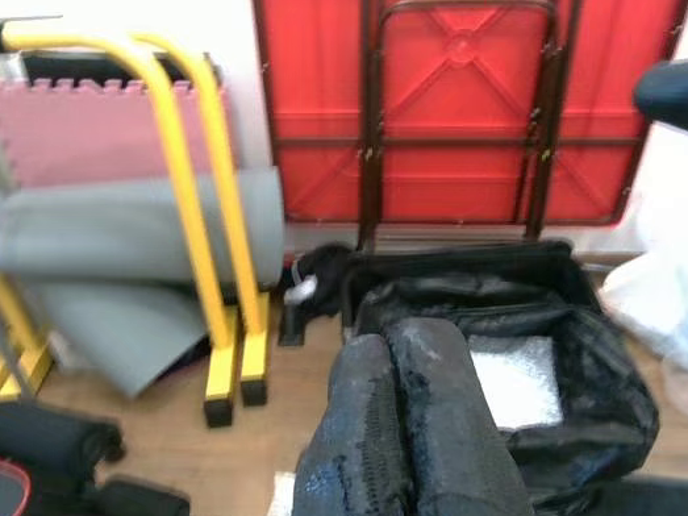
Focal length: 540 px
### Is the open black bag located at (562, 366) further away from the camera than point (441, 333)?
yes

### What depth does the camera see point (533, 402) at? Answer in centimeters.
92.9 cm

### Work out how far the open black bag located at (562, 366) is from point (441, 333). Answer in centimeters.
97.9 cm

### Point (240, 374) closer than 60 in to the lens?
yes

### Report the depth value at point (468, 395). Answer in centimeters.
7.4 cm

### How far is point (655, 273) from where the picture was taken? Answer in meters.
1.195 m

